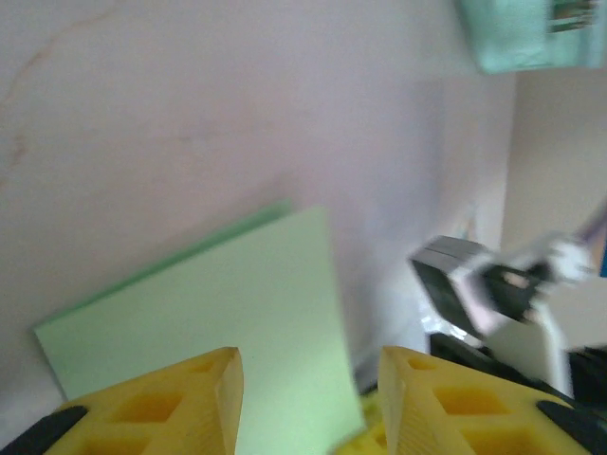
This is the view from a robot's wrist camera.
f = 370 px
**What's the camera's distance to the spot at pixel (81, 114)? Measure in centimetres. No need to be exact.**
~9 centimetres

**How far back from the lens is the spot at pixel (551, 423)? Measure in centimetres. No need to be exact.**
~6 centimetres

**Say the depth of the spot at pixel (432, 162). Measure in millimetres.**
~288 millimetres

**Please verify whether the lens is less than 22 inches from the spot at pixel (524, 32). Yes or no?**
yes

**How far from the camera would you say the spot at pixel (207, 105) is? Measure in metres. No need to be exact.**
~0.12 metres

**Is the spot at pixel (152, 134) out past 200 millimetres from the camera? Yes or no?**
no

